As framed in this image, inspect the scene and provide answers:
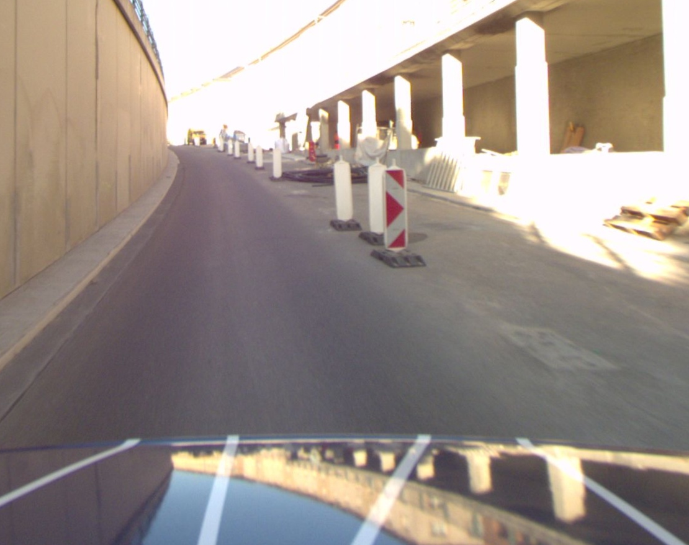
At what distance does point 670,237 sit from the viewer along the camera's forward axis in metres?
8.85

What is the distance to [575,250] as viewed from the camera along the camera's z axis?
9.02 m

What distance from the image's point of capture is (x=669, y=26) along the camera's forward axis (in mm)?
8869

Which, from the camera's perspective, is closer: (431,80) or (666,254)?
(666,254)

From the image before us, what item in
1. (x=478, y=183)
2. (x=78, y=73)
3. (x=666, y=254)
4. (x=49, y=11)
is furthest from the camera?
(x=478, y=183)

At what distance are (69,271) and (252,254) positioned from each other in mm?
2741

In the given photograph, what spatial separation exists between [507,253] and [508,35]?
8.45 metres

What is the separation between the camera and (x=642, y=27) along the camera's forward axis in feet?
47.4

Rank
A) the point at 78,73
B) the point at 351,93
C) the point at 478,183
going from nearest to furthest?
the point at 78,73 → the point at 478,183 → the point at 351,93

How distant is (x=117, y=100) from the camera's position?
10.7m

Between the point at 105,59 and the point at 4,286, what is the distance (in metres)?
5.92

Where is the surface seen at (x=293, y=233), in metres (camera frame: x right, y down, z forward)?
(-1.04, -0.73, 10.59)

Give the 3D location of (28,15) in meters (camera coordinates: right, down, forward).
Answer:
(-3.51, -2.79, 5.34)

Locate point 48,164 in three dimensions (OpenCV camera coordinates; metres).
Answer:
(-3.69, -1.27, 6.36)

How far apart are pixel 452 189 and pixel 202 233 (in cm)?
786

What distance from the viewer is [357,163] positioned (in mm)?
25049

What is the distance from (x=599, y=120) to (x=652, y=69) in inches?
93.2

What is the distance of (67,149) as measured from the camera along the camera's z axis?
23.6 feet

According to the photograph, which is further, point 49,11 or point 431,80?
point 431,80

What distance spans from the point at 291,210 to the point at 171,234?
3.65 metres

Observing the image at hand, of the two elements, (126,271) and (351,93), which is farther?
(351,93)

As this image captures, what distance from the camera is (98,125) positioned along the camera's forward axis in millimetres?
8998

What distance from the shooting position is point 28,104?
551 centimetres
